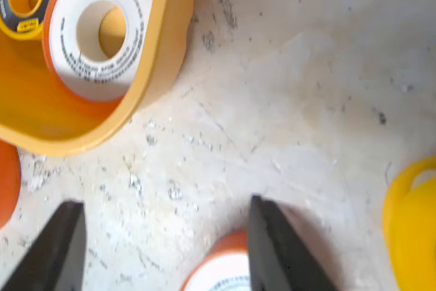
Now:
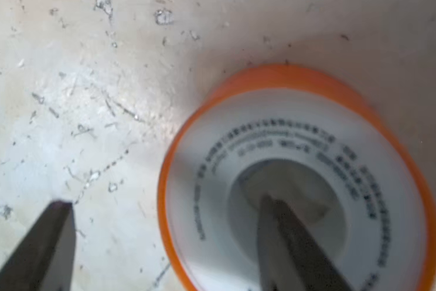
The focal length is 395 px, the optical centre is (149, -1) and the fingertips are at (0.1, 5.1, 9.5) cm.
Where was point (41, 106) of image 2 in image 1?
[94, 259]
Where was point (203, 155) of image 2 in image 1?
out of view
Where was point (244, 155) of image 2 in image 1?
out of view
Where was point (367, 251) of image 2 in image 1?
out of view
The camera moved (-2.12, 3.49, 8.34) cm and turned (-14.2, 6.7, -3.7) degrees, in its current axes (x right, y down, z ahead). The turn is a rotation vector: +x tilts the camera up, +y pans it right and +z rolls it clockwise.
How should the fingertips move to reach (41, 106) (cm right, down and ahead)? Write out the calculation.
Same point in image 1: (94, 259)
Lens distortion: small, but non-square pixels can throw off triangulation
Depth by eye ~ 15.6 cm
Right of the camera ~ -4.3 cm
Down from the camera ~ 4.0 cm
From the fingertips = (right, down, depth) - fingertips = (-4.3, 4.0, 15.6) - (0.1, 5.1, 9.5) = (-4.4, -1.1, 6.1) cm
Between the fingers? no
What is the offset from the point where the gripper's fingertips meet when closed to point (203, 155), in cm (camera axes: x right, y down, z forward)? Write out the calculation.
Same point in image 1: out of view, so can't triangulate
Depth by eye ~ 10.9 cm
Right of the camera ~ 1.5 cm
Down from the camera ~ 4.0 cm
From the fingertips = (right, down, depth) - fingertips = (1.5, 4.0, 10.9) - (0.1, 5.1, 9.5) = (1.4, -1.1, 1.4) cm
Between the fingers? no
